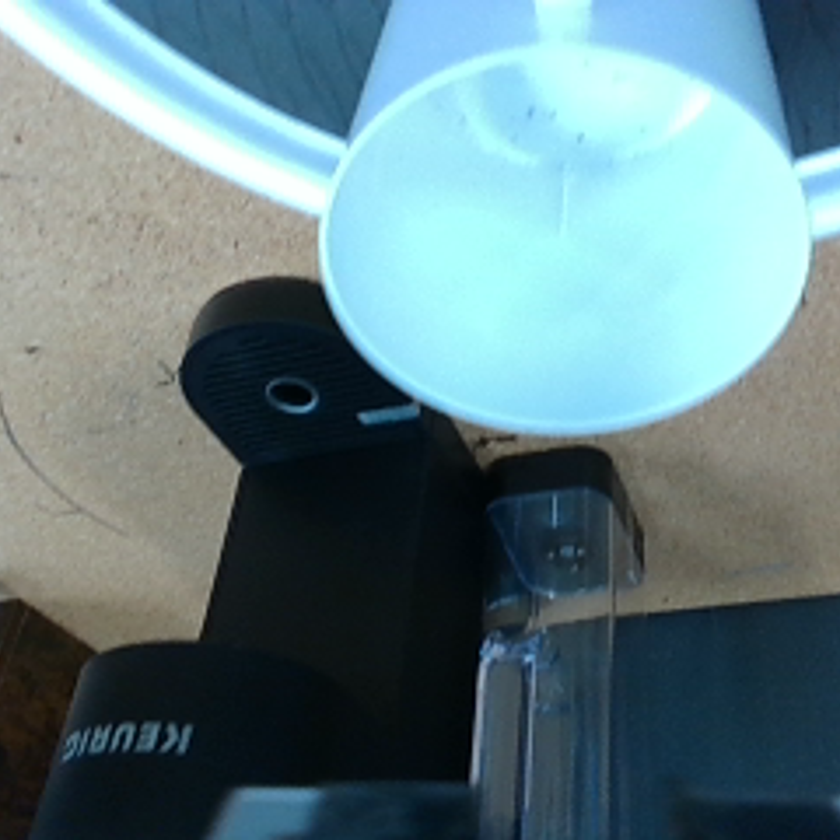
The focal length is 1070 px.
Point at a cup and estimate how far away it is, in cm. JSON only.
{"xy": [568, 229], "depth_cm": 21.6}
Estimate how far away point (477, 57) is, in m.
0.138
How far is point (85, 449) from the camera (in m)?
0.674
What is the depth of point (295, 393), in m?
0.567
